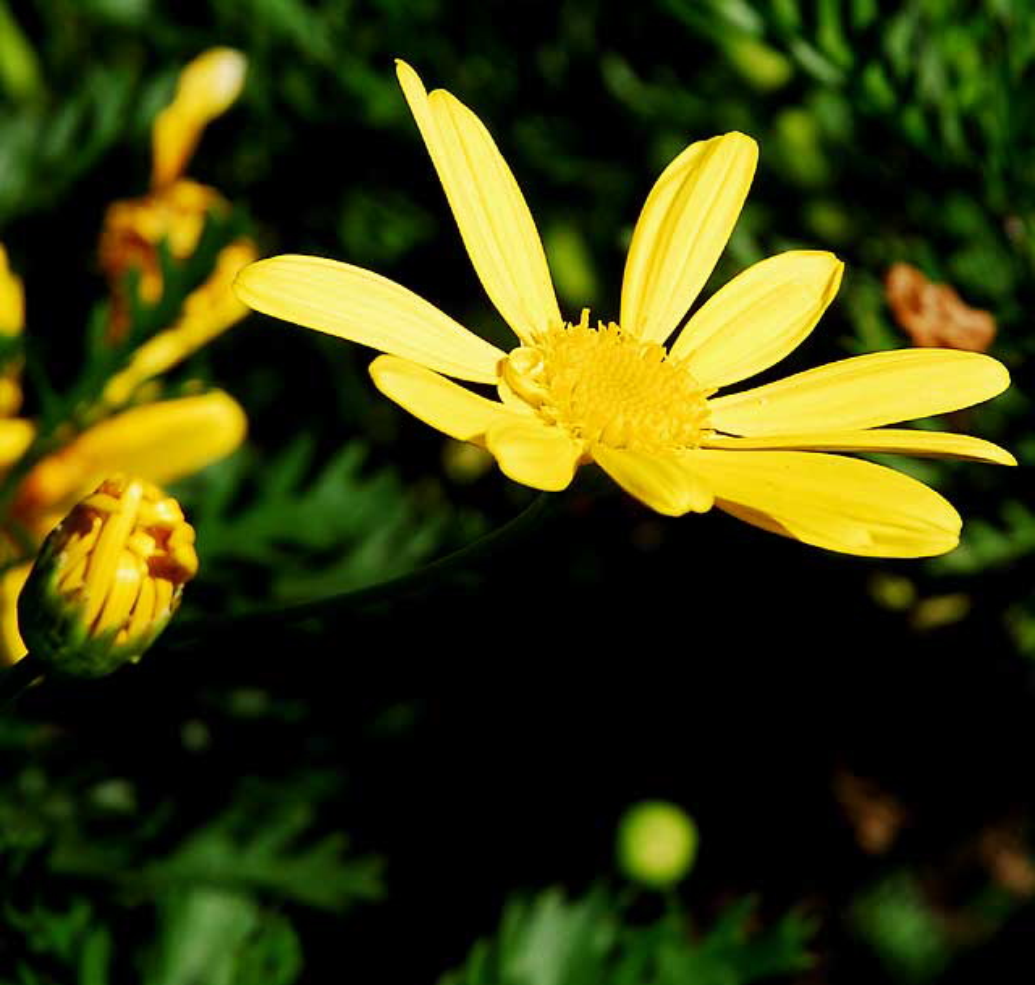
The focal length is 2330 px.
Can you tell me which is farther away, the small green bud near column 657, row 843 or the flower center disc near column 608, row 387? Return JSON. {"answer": "small green bud"}
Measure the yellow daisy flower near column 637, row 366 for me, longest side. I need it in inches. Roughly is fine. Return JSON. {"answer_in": 2}
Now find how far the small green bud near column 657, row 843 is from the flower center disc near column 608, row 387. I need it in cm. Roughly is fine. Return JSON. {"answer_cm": 7}
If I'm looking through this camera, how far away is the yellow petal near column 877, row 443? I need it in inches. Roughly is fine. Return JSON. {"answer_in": 6}
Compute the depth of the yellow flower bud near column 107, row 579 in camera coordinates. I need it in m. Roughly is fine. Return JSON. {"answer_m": 0.15}
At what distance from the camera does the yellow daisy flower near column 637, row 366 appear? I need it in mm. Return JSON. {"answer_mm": 174}
